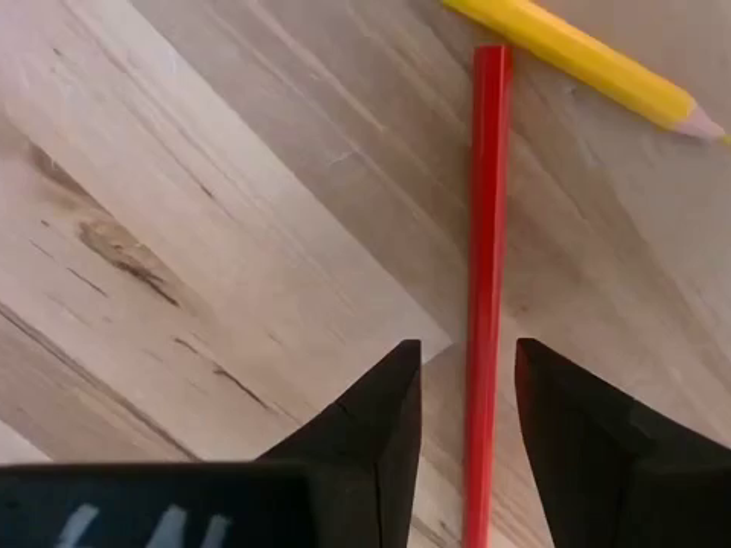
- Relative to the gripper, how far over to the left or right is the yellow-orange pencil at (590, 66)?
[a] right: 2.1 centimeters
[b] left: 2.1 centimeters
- [a] right: 2.1 centimeters
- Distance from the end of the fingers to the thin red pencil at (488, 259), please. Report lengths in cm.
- 2.3 centimeters.
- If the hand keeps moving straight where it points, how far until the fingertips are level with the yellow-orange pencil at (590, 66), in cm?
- 0.8 centimeters.
